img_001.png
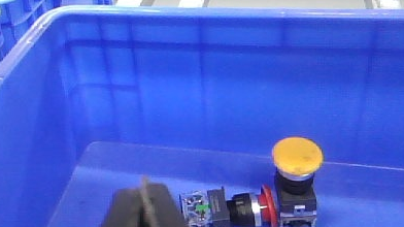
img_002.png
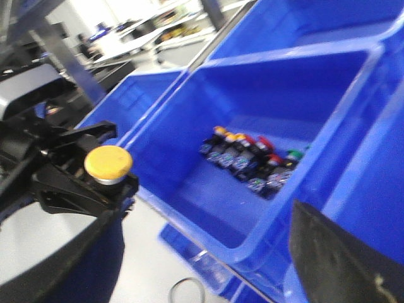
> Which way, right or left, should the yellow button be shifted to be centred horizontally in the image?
right
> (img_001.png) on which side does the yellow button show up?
right
